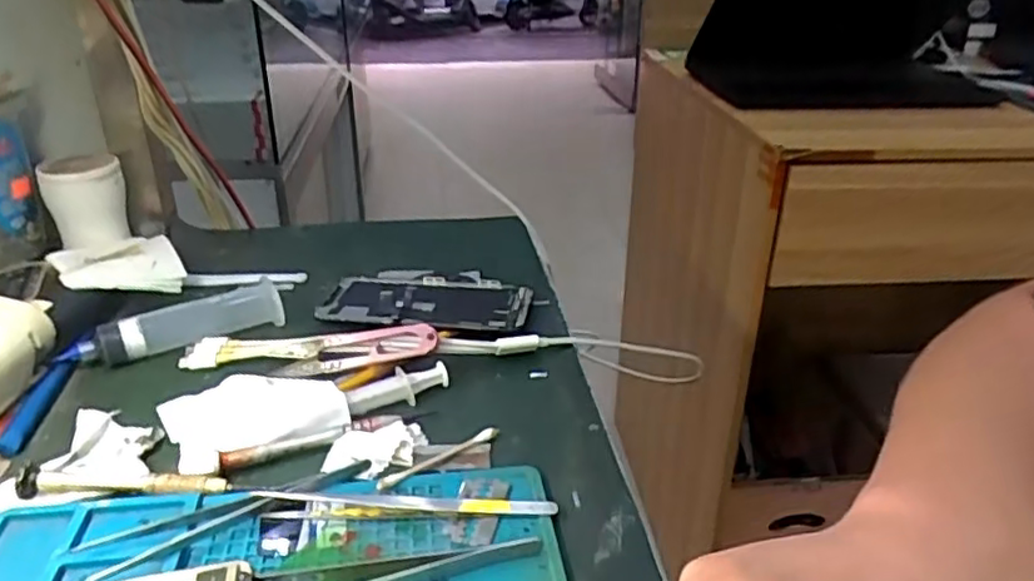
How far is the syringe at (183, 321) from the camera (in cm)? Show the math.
Opposite edges: (54, 359), (283, 304)
Actual span: about 14.7 cm
Apparent span = sqrt((283 - 54)^2 + (359 - 304)^2) = 236 px
Focal length: about 750 px
Distance from the camera = focal length * actual span / apparent span = 750 * 14.7 / 236 = 46.7 cm
